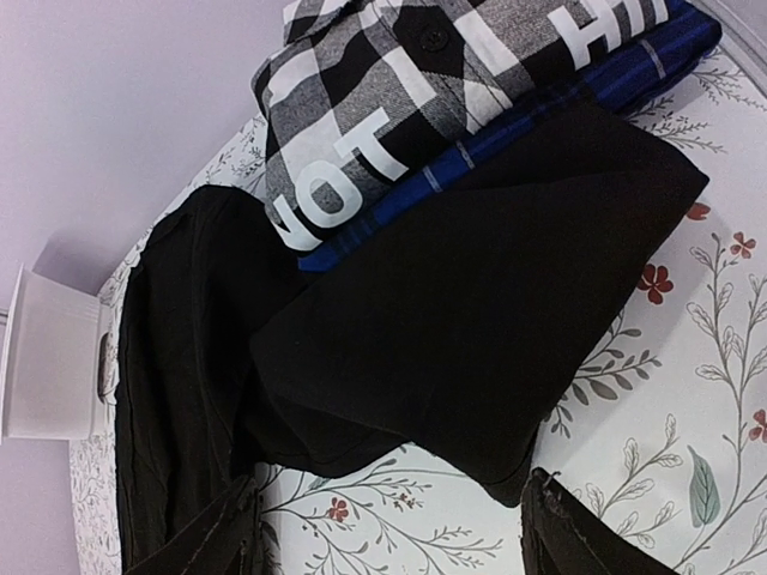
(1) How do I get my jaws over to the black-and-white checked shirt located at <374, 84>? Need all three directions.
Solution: Left 0.6 cm, up 9.7 cm and forward 13.3 cm.
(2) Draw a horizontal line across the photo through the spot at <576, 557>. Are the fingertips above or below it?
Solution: Above.
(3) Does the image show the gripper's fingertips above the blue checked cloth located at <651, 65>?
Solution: No.
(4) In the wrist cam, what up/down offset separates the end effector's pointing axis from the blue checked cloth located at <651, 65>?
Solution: Up 11.8 cm.
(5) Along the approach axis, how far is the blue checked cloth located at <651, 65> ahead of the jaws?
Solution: 10.6 cm.
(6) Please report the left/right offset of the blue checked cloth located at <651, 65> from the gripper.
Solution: Right 12.0 cm.
